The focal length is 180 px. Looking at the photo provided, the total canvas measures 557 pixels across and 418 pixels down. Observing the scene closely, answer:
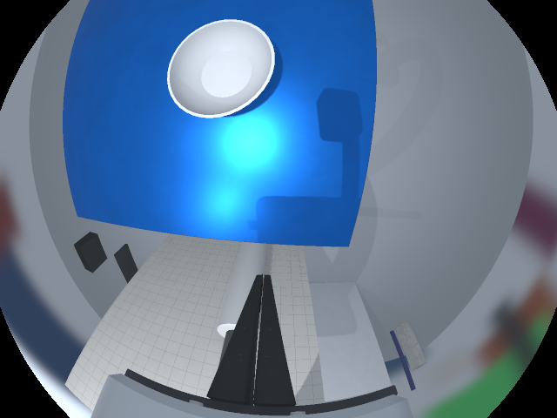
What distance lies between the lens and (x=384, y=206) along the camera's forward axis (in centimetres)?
123.1

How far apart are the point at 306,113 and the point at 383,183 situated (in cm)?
121.3

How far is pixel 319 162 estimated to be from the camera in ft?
0.681

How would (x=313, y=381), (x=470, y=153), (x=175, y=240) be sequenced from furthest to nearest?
1. (x=470, y=153)
2. (x=175, y=240)
3. (x=313, y=381)

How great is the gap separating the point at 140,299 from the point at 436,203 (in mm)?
2021

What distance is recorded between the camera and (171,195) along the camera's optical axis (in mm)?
226

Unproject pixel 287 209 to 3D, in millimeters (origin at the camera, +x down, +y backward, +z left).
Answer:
(1, -232, -12)

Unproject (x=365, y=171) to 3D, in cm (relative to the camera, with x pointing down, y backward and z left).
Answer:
(-4.8, -21.0, -10.9)

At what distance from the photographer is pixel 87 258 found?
1211 millimetres

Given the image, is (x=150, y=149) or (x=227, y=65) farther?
(x=150, y=149)

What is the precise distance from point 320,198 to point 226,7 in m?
0.286

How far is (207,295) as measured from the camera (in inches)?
18.71

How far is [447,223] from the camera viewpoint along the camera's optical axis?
1.288 metres

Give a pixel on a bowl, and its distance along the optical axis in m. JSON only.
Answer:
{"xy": [220, 68], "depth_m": 0.159}

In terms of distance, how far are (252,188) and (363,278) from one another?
168.8 centimetres

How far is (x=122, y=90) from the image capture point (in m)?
0.159

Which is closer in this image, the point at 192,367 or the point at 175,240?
the point at 192,367

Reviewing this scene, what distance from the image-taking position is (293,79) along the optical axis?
169 mm
